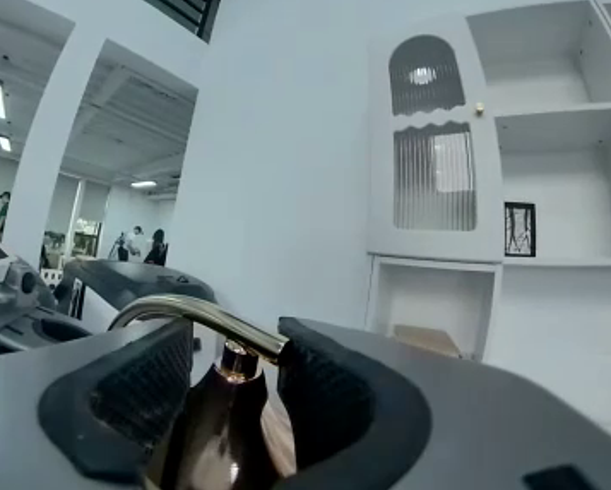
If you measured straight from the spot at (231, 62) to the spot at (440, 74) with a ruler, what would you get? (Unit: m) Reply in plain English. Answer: That's roughly 1.43 meters.
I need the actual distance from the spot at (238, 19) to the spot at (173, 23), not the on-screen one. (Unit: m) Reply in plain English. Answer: About 0.51 meters, straight-line.
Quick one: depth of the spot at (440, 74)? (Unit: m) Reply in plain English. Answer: I'd say 0.56 meters.
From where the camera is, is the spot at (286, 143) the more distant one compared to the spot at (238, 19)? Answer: No.
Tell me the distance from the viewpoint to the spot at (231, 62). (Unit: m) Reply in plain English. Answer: It's about 1.41 meters away.
